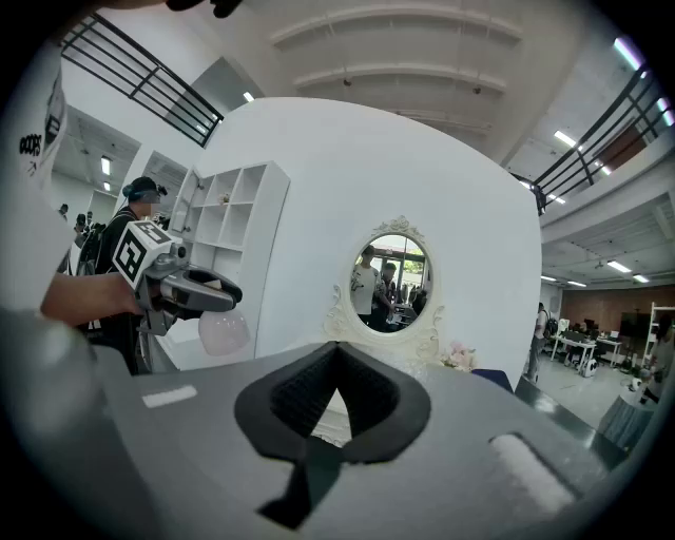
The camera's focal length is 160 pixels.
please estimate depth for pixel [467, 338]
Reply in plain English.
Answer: Pixel [467, 338] has a depth from the camera of 26 in.
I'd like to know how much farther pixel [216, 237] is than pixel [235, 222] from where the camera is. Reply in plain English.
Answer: Along the optical axis, pixel [216, 237] is offset behind pixel [235, 222] by 7 in.
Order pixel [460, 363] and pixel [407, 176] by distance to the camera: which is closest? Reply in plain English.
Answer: Comparing pixel [460, 363] with pixel [407, 176], the nearer to the camera is pixel [460, 363].
